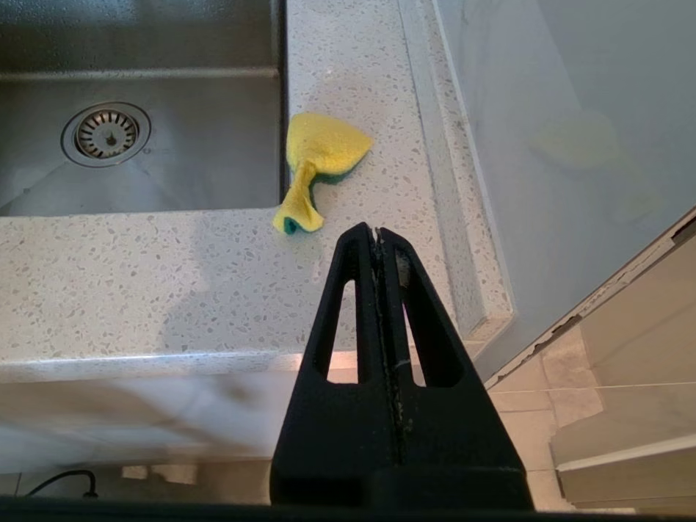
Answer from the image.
| range to the crumpled yellow sponge at (320, 154) | 29.1cm |
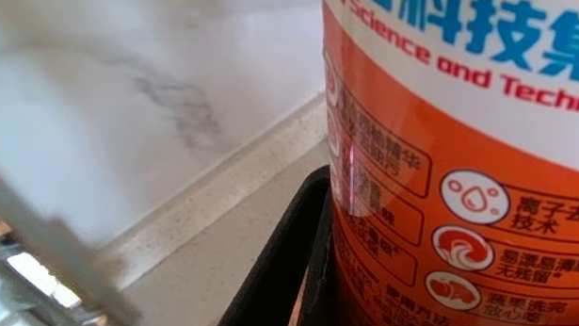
| range to the chrome tap at (8, 240) | 43.9cm |
